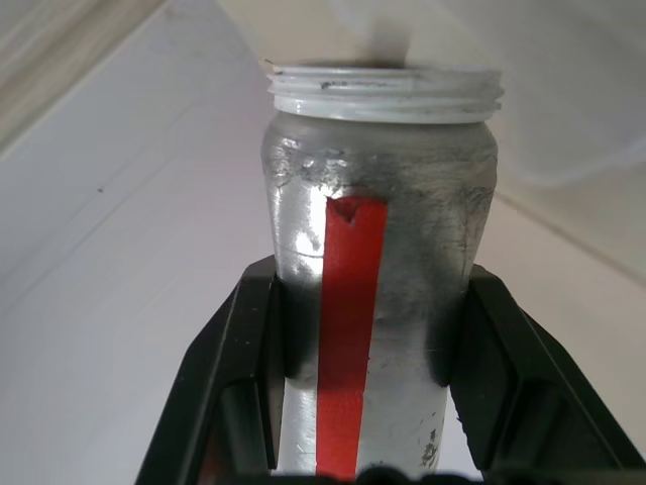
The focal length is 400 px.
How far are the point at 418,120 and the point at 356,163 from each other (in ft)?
0.037

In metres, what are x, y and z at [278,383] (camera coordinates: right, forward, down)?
(-0.009, 0.077, 0.027)

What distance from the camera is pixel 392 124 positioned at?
0.203 ft

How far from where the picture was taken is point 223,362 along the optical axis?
62 millimetres

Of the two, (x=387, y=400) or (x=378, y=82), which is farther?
(x=387, y=400)

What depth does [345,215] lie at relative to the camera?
2.52 inches

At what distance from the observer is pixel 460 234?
0.068 metres

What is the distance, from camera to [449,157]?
0.062 metres

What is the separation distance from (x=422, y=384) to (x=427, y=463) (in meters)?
0.030

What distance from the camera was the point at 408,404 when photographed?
0.270 feet

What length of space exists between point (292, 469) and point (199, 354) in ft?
0.174

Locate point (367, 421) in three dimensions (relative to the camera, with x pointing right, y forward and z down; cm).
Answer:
(0.9, 8.3, 3.8)

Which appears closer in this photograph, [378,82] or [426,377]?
[378,82]

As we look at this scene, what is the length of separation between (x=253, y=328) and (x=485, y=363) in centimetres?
4.1

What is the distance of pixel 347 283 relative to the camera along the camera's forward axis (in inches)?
2.71

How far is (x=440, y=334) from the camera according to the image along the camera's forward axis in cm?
7.6

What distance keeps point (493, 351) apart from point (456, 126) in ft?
0.125

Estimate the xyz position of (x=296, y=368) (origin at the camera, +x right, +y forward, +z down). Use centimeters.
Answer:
(-0.6, 8.4, 2.6)

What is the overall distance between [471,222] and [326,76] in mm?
34

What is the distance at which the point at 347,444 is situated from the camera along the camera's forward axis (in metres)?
0.086
